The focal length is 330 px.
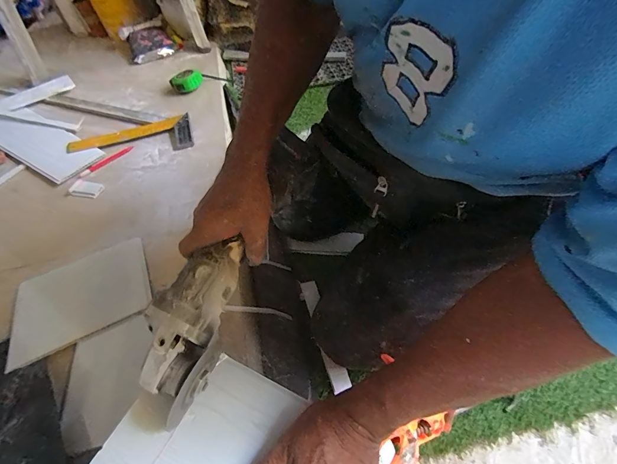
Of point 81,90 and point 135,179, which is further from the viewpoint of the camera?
point 81,90

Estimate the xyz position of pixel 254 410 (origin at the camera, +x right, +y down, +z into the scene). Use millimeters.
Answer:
(-59, 195, 366)

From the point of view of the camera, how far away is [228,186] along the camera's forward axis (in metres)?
0.380

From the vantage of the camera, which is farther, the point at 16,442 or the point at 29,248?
the point at 29,248

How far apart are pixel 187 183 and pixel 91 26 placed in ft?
4.133

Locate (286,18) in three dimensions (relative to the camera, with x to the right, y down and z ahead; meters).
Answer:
(-0.024, -0.234, 0.367)

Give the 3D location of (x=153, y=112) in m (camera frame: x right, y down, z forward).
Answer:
(-0.432, -0.333, 0.936)

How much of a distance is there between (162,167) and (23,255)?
31.3 cm

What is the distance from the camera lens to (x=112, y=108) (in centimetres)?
98.4

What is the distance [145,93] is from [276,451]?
1069 mm

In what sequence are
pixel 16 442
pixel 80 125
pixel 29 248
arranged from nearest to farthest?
pixel 16 442
pixel 29 248
pixel 80 125

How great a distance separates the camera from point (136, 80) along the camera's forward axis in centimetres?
110.5

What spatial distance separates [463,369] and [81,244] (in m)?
0.671

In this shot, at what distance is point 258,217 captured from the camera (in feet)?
1.247

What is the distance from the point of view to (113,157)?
2.650 ft

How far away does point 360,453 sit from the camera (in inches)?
12.71

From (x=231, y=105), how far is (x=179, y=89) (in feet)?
0.559

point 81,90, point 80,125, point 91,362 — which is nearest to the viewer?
point 91,362

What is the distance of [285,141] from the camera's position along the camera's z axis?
1.469 feet

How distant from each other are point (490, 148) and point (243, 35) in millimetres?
1322

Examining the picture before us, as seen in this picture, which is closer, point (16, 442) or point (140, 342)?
point (16, 442)

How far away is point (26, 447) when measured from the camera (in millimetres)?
393

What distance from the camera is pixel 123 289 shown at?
1.828 feet
